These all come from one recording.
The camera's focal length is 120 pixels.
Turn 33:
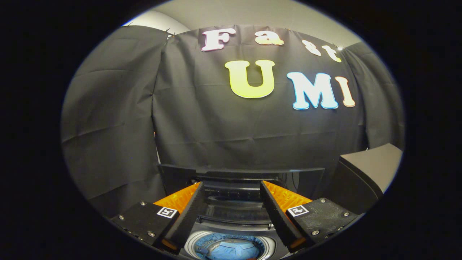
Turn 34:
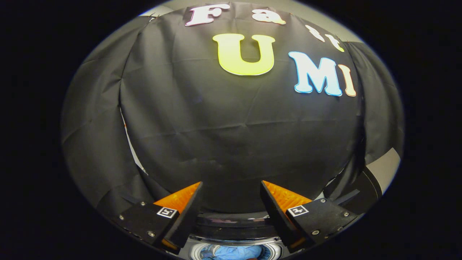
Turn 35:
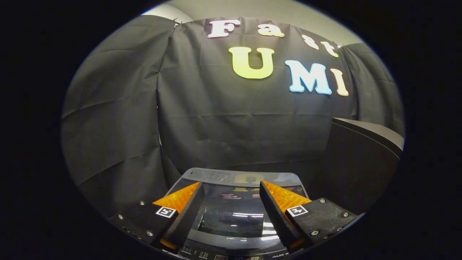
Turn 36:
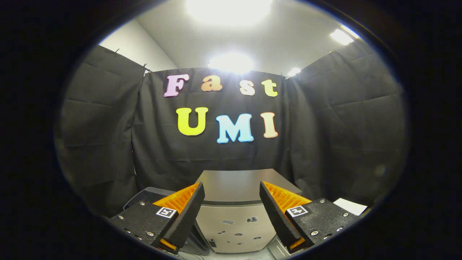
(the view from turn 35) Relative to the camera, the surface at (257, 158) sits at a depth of 80.7 cm.
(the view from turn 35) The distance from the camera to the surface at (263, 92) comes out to 71.2 cm.
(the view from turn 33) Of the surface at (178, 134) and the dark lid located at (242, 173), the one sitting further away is the surface at (178, 134).
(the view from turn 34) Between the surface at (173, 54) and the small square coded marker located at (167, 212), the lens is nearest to the small square coded marker located at (167, 212).
